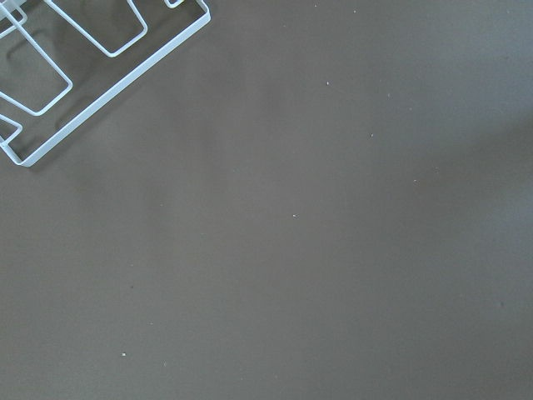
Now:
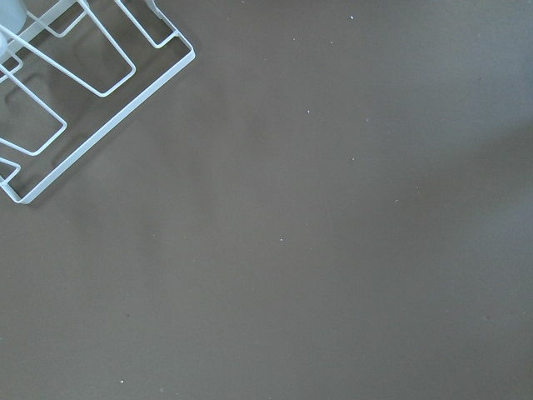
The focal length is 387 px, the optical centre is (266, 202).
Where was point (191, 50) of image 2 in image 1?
[206, 12]
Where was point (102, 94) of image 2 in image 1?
[111, 54]
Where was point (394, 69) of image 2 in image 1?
[419, 43]
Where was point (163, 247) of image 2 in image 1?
[170, 219]
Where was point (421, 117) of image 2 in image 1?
[444, 94]
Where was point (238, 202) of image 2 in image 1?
[250, 174]
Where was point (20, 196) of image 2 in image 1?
[21, 158]
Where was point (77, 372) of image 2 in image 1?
[77, 344]
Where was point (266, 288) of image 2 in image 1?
[275, 265]
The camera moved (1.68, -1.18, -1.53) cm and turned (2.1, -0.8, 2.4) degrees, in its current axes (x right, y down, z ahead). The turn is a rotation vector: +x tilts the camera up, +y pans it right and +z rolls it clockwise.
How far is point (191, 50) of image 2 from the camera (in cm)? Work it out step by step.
Same point in image 1: (206, 12)
Lens distortion: small
Corrected for the turn = (206, 12) rotated by (-2.1, 0.8, -2.4) degrees = (205, 32)
Shift in y = 32 − 50 = -18 px
Pixels from centre = 32 − 202 = -170 px
Depth = (focal length × move down − pixels from centre × move ahead) / shift = (387 × (-1.18) − (-170) × (-1.53)) / (-18) = (-456.66 − 260.1) / (-18) = -716.76 / (-18) = 39.8 cm
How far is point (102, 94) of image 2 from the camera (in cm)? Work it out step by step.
Same point in image 1: (111, 54)
Lens distortion: small
Corrected for the turn = (111, 54) rotated by (-2.1, 0.8, -2.4) degrees = (114, 77)
Shift in y = 77 − 94 = -17 px
Pixels from centre = 77 − 202 = -125 px
Depth = (focal length × move down − pixels from centre × move ahead) / shift = (387 × (-1.18) − (-125) × (-1.53)) / (-17) = (-456.66 − 191.25) / (-17) = -647.91 / (-17) = 38.1 cm
